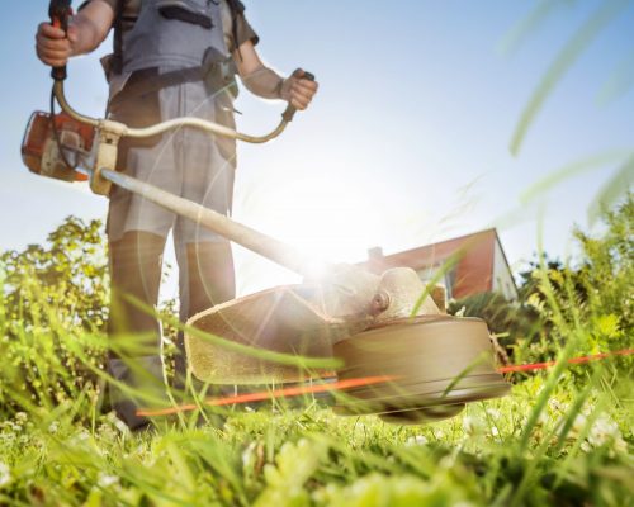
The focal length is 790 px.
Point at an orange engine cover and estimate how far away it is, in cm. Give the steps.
Position in the image: (48, 147)
Edge pixels: (22, 157), (94, 131)
Apparent size = √((94 − 22)² + (157 − 131)²) = 77 px
Physical size ≈ 22.2 cm
Depth = focal length × physical size / apparent size = 790 × 22.2 / 77 = 227.8 cm
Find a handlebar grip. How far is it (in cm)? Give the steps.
Position in the image: (292, 107)
Edge pixels: (285, 121), (310, 72)
Apparent size = √((310 − 285)² + (121 − 72)²) = 55 px
Physical size ≈ 14.2 cm
Depth = focal length × physical size / apparent size = 790 × 14.2 / 55 = 204.0 cm
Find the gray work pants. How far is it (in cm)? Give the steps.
Position in the image: (150, 232)
Edge pixels: (132, 425), (190, 83)
Apparent size = √((190 − 132)² + (425 − 83)²) = 347 px
Physical size ≈ 87.1 cm
Depth = focal length × physical size / apparent size = 790 × 87.1 / 347 = 198.3 cm
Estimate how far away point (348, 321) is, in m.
1.362
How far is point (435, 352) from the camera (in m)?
1.230
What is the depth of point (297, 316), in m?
1.368
